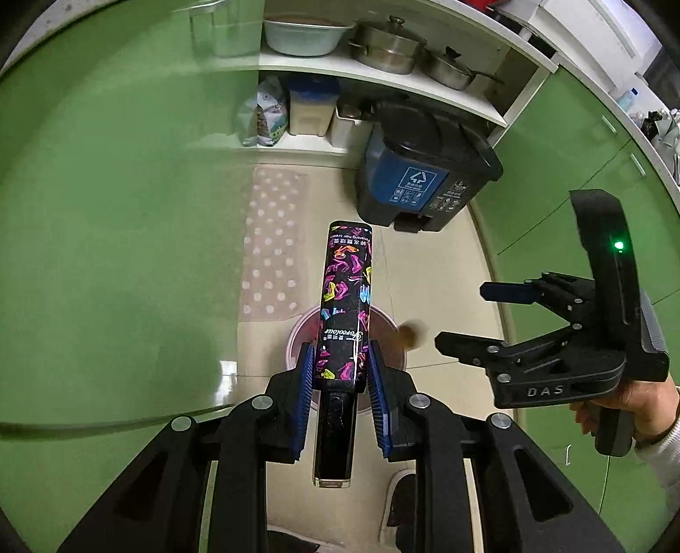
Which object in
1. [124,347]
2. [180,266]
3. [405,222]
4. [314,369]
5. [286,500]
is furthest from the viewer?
[405,222]

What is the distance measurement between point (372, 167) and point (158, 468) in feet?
2.78

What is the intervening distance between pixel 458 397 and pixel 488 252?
1.924 ft

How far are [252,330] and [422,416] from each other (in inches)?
27.47

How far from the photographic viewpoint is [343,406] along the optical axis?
0.10 m

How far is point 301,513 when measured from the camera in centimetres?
50.8

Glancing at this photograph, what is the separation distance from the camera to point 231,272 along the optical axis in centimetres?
57.1

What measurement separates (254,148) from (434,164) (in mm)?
579

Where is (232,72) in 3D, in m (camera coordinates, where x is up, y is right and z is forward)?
(0.346, -0.180, 0.327)

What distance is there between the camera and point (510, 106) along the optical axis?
29.28 inches

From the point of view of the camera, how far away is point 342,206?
0.95 metres

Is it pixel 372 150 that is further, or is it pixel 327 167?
pixel 327 167

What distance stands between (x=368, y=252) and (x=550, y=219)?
84.5 centimetres

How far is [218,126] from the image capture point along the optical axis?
335 mm

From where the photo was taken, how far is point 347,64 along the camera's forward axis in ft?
2.17

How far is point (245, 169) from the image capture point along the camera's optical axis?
690mm

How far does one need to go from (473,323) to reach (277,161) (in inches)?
37.55

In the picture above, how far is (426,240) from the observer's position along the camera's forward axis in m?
0.95

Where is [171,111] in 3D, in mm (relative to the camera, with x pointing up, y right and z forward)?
(143, -145, 164)

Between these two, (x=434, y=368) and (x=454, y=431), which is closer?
(x=454, y=431)

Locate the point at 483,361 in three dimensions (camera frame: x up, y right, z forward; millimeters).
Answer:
(-50, 85, 135)

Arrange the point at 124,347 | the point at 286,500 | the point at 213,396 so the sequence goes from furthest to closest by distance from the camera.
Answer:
the point at 286,500 > the point at 213,396 > the point at 124,347

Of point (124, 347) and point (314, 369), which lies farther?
point (124, 347)
